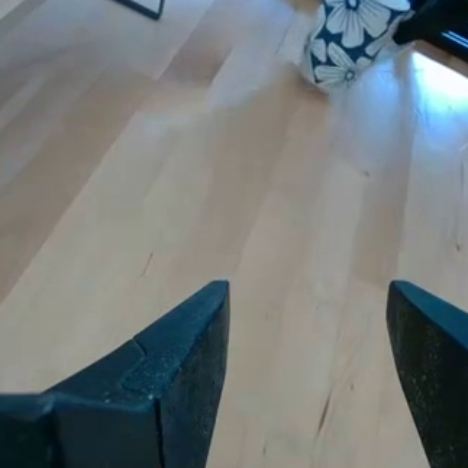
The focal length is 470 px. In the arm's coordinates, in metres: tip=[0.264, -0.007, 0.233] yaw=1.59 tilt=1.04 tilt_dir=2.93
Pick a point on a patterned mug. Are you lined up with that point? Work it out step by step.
Patterned mug: pixel (364, 9)
Where the gripper would land if it went straight down: (145, 467)
Offset right in the picture ~ 0.137 m
Offset up in the picture ~ 0.393 m
Picture right, in the arm's axes = (cos(yaw), sin(yaw)) = (cos(1.59), sin(1.59)) = (-0.019, 1.000)
Picture up, in the arm's axes = (-sin(yaw), cos(yaw)) = (-1.000, -0.019)
Move = offset right * picture right + offset up * picture up = 0.137 * (-0.019, 1.000) + 0.393 * (-1.000, -0.019) = (-0.396, 0.130) m
Target = tip + move = (0.264, -0.007) + (-0.396, 0.130) = (-0.132, 0.123) m
Distance to move = sqrt((-0.396)**2 + 0.130**2) = 0.417 m
Lined up (within 0.02 m)? 0.417 >= 0.02, so no
